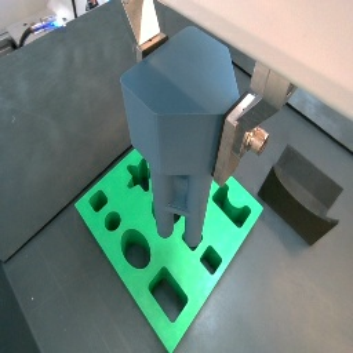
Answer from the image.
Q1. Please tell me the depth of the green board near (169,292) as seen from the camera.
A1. 0.357 metres

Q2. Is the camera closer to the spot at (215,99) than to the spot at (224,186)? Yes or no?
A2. Yes

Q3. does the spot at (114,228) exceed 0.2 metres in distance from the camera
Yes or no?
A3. Yes

